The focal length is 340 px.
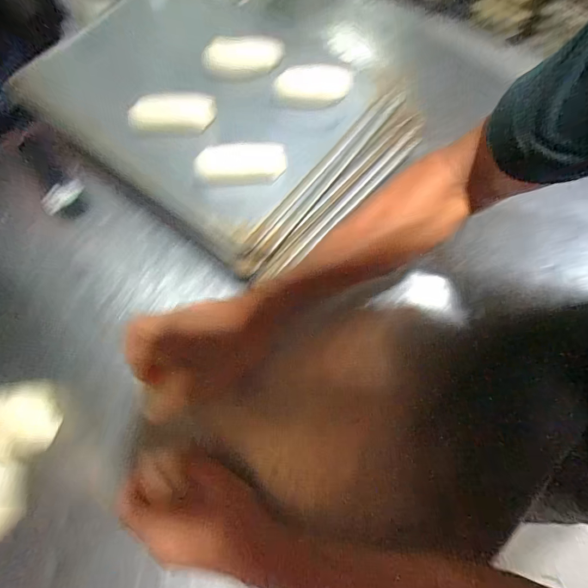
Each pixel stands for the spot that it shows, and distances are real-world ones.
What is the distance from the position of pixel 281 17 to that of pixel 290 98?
0.413 meters

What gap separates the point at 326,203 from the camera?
1.412ft

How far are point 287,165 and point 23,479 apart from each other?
0.423 metres

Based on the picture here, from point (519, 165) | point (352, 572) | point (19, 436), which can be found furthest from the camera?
point (19, 436)

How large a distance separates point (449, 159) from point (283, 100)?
0.256 meters

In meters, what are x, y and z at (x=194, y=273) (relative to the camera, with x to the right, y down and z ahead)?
(-0.136, -0.029, 0.457)

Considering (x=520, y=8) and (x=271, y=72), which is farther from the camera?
(x=520, y=8)

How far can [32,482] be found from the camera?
311 mm

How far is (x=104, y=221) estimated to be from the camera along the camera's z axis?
47.2cm

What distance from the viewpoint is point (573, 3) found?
57.55 inches

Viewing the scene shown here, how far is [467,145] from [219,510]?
0.376 m

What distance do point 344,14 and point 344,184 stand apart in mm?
493

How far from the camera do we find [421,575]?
10.65 inches

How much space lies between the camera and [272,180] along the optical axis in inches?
16.54

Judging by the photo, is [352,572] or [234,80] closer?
[352,572]

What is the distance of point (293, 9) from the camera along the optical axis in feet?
2.267

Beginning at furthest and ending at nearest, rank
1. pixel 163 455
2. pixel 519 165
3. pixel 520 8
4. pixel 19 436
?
1. pixel 520 8
2. pixel 19 436
3. pixel 163 455
4. pixel 519 165

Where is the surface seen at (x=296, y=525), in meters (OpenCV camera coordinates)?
(0.002, 0.204, 0.299)

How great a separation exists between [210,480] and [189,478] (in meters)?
0.019

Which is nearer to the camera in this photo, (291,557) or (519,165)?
(519,165)

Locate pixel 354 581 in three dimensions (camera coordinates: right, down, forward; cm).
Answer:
(4.7, 22.7, 26.7)

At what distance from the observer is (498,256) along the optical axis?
457mm

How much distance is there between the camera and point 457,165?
285 mm
